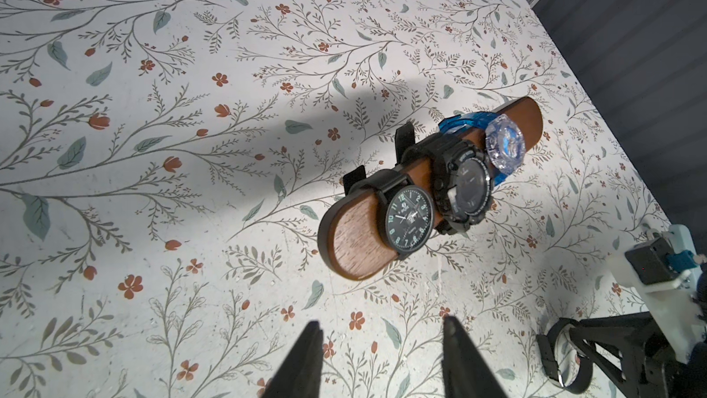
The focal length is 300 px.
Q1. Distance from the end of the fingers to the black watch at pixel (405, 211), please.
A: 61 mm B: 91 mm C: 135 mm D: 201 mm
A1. B

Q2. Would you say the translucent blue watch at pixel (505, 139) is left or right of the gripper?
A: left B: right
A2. B

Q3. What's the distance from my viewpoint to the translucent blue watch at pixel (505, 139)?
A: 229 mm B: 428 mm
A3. A

